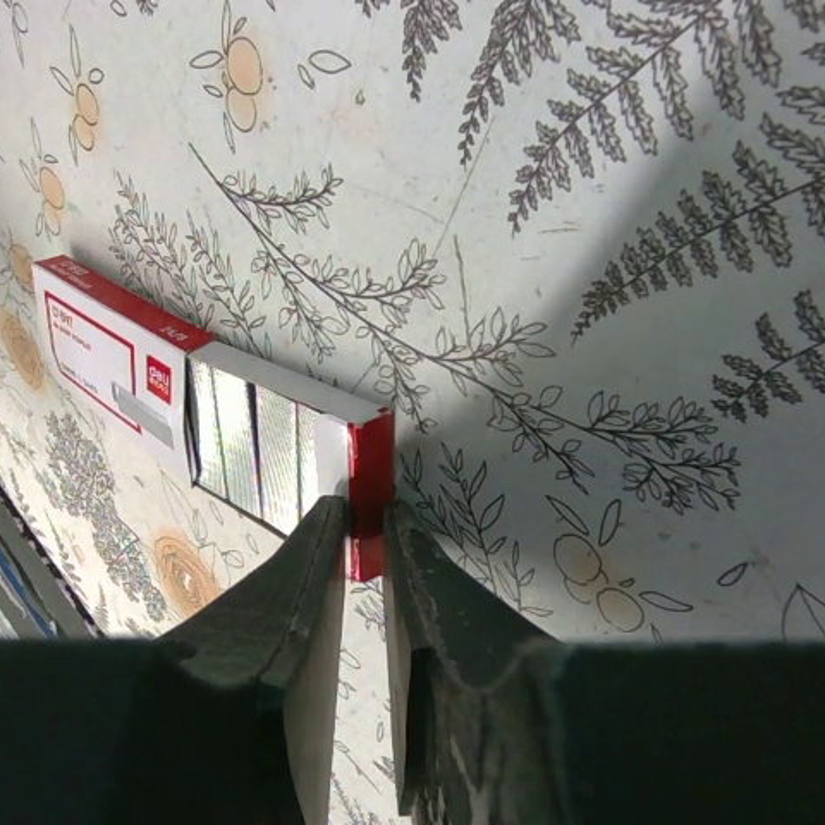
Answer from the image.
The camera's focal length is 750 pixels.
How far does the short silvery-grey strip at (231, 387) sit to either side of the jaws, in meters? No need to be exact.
Left by 0.03 meters
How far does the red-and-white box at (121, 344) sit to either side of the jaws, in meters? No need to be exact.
Left by 0.06 meters
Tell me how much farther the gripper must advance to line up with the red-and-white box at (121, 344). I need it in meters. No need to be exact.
Approximately 0.05 meters
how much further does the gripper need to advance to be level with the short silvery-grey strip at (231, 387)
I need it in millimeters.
Approximately 26 millimeters
